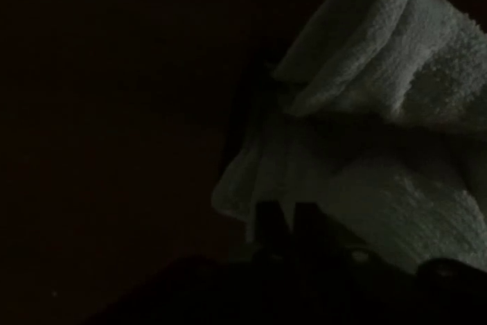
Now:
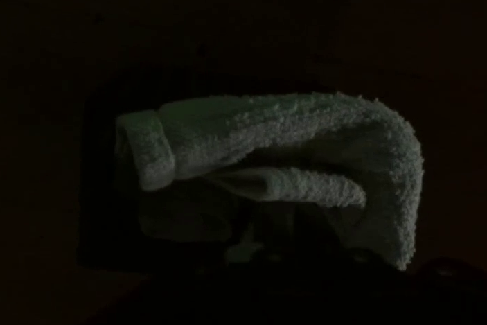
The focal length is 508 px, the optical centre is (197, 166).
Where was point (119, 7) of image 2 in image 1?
out of view
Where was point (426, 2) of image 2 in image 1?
out of view
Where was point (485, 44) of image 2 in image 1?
out of view
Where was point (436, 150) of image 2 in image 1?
out of view
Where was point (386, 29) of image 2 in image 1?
out of view
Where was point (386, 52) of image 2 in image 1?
out of view
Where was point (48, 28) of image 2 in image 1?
out of view
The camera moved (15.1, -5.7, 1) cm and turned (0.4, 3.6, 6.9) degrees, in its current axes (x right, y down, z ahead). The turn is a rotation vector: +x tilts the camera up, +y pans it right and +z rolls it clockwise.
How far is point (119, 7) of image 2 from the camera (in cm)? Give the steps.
Match in image 1: out of view, so can't triangulate
Depth by eye ≈ 32.7 cm
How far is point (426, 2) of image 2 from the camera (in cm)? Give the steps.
Match in image 1: out of view, so can't triangulate
Depth by eye ≈ 32.5 cm
